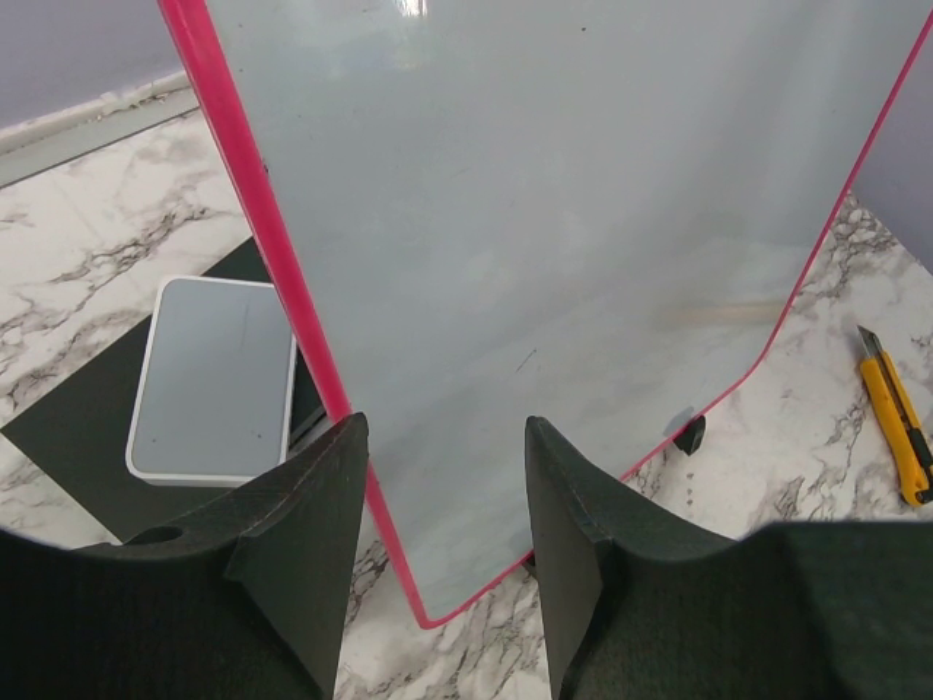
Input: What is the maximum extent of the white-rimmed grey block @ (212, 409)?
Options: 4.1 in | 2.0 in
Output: 4.1 in
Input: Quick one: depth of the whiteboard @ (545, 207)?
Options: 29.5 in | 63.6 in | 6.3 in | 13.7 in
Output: 6.3 in
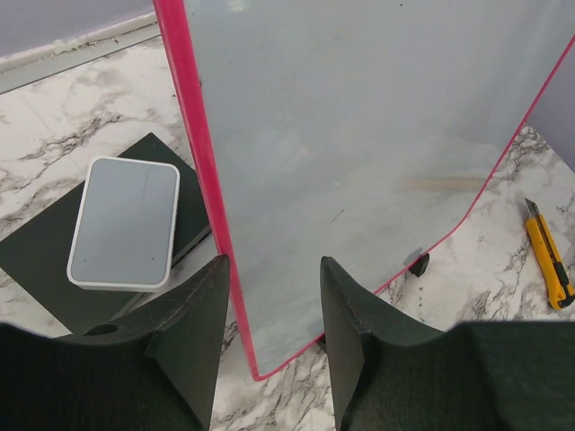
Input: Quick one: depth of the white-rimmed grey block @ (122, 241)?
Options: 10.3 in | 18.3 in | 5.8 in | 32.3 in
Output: 10.3 in
